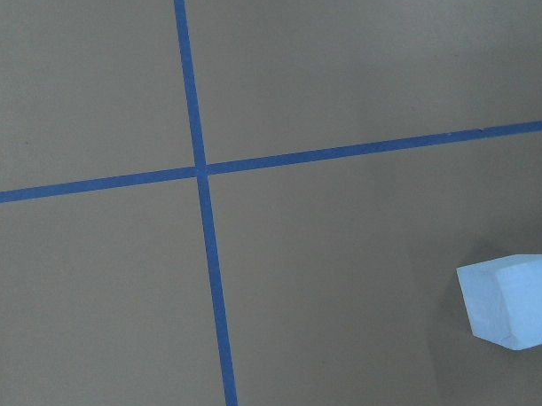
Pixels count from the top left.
The camera is separated from the spot at pixel (x=111, y=154) by 14.7 in.
The spot at pixel (x=327, y=82) has a depth from the camera of 15.5 in.
In this image, the depth of the spot at pixel (x=415, y=97) is roughly 15.7 in.
